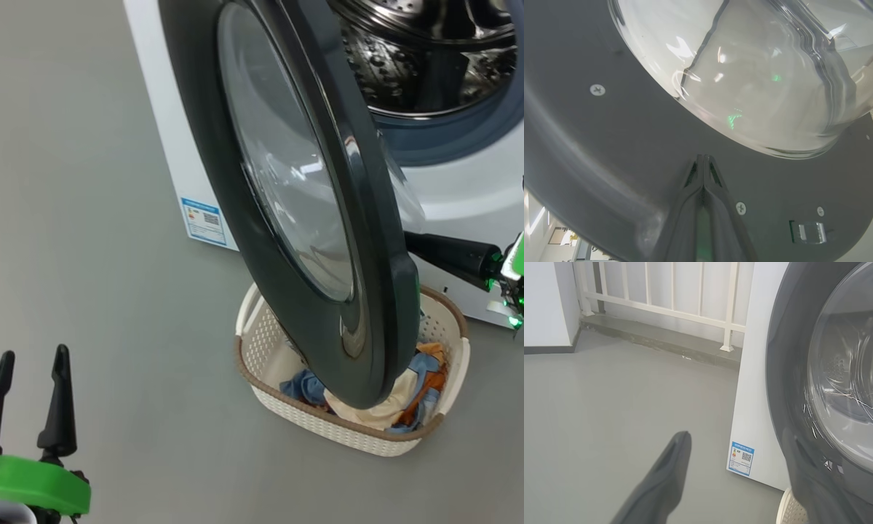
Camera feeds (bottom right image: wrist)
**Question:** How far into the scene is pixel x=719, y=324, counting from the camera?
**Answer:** Roughly 1.266 m.

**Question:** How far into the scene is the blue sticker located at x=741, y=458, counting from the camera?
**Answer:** Roughly 0.650 m.

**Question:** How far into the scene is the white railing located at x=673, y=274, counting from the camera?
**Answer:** Roughly 1.256 m.

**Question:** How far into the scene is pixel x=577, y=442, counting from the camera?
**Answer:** Roughly 0.819 m.

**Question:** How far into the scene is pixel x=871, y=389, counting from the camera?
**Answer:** Roughly 0.444 m.

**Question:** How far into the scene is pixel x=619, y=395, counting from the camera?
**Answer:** Roughly 1.047 m.

